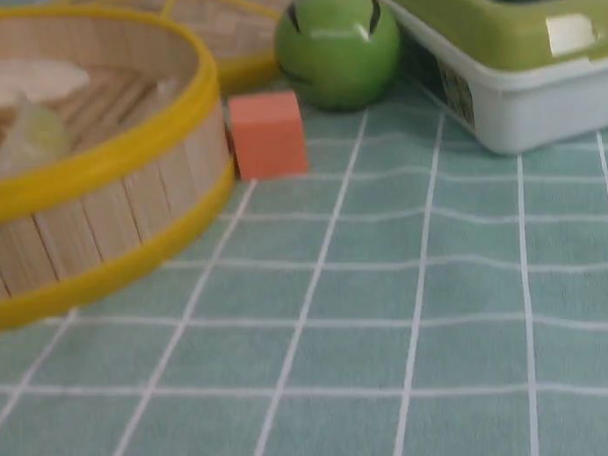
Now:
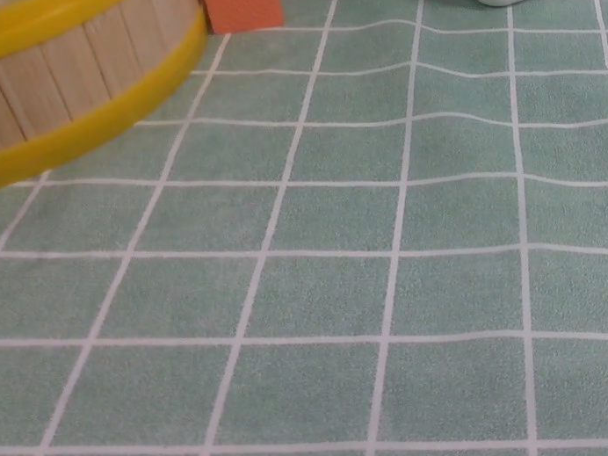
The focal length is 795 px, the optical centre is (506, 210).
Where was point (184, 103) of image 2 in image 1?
[211, 245]
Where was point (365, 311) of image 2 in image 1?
[376, 449]
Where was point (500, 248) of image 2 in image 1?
[509, 388]
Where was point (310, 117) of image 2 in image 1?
[329, 259]
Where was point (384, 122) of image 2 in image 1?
[399, 264]
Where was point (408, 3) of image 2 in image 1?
[425, 153]
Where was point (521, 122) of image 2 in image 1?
[530, 265]
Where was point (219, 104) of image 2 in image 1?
[243, 247]
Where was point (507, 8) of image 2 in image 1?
[517, 157]
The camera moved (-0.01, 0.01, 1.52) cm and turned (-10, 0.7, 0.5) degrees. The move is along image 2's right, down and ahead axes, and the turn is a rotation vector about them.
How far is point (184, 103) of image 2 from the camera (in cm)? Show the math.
Same point in image 1: (211, 245)
Lens distortion: small
Without the rotation = (211, 245) rotated by (10, -0.7, -0.5) degrees = (197, 108)
Shift in x = 197 − 184 = 13 px
Pixels from centre = 197 − 506 = -309 px
Depth = (focal length × move right − pixels from centre × move ahead) / shift = (795 × (-0.01) − (-309) × 1.52) / 13 = (-7.95 − (-469.68)) / 13 = 461.73 / 13 = 35.5 cm
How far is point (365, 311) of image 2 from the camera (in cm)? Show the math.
Same point in image 1: (376, 449)
Lens distortion: small
Without the rotation = (376, 449) rotated by (10, -0.7, -0.5) degrees = (372, 305)
Shift in x = 372 − 365 = 7 px, too small to triangulate
Estimated depth ≈ 27.6 cm
